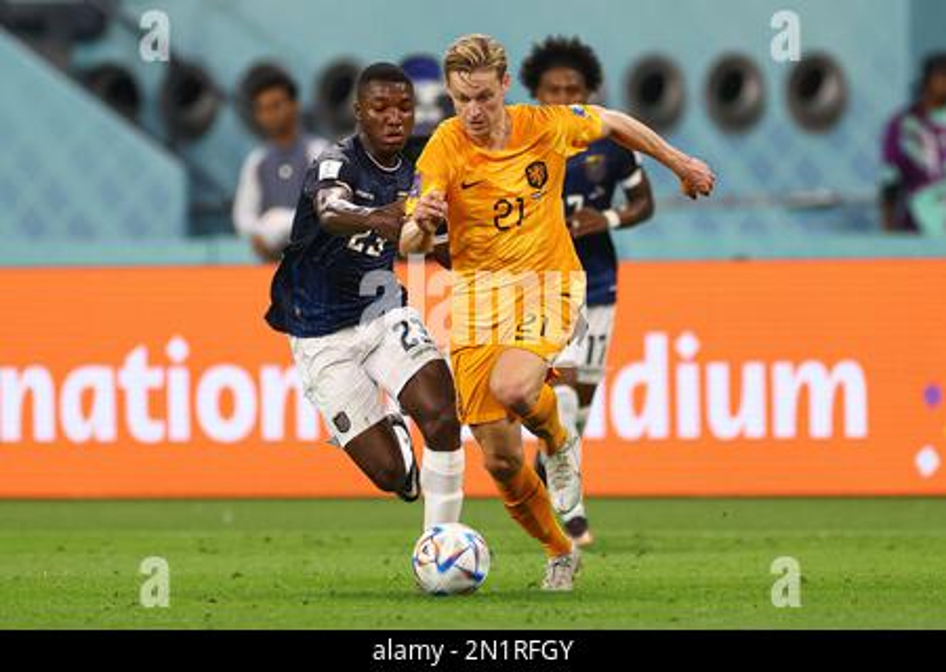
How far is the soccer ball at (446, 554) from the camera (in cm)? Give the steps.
Opposite edges: (411, 559), (490, 559)
Physical size: about 31.3 cm
Size in the image = 490 - 411 = 79 px
Focal length: about 2750 px
Depth = focal length * physical size / size in the image = 2750 * 31.3 / 79 = 1089.6 cm
